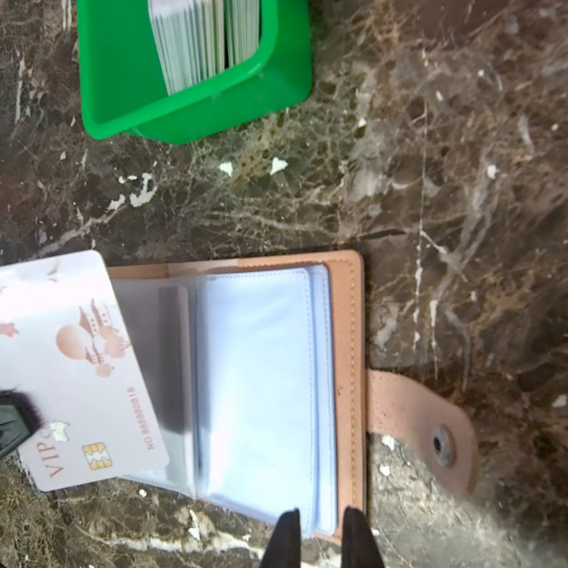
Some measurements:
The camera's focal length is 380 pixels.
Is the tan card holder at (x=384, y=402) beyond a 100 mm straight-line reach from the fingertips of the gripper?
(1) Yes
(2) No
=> 2
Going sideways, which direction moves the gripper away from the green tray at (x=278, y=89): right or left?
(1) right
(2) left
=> 1
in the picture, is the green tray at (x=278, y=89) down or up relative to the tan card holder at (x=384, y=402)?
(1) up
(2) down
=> 1
